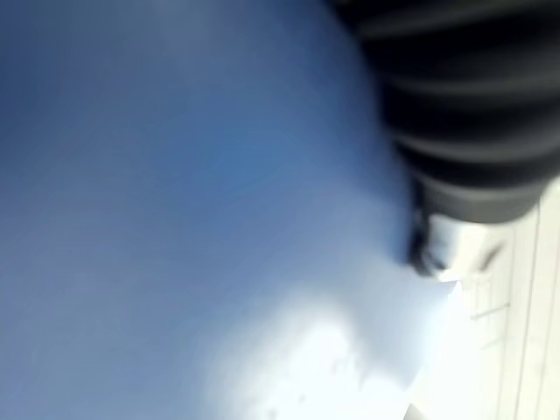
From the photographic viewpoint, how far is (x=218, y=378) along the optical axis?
0.204 ft

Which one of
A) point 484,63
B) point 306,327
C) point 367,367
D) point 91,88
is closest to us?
point 91,88

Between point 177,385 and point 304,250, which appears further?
point 304,250

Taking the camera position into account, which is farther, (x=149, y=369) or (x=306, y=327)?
(x=306, y=327)

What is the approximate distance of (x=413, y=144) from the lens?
0.259ft

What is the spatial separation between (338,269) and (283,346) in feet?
0.091

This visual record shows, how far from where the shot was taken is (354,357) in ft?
0.424

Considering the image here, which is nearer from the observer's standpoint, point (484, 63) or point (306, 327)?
point (484, 63)

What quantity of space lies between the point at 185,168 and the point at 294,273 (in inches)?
1.70

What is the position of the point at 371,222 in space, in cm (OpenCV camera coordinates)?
(2.9, 0.2, 8.9)

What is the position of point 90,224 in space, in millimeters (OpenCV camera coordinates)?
(-28, 1, 39)

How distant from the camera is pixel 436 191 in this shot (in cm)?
8.6

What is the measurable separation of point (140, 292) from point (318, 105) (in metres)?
0.058

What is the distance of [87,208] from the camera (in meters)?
0.038

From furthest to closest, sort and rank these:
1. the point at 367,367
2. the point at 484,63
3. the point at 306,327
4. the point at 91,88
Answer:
the point at 367,367
the point at 306,327
the point at 484,63
the point at 91,88

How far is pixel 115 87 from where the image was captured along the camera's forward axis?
1.48 inches

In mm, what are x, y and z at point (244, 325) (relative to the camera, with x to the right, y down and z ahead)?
(-10, 27, 66)

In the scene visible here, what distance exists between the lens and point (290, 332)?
77 millimetres

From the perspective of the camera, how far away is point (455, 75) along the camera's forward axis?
62mm

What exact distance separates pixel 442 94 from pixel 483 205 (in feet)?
0.226

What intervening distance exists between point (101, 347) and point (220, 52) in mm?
51

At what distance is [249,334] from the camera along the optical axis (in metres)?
0.068

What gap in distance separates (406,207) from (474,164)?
0.086 ft
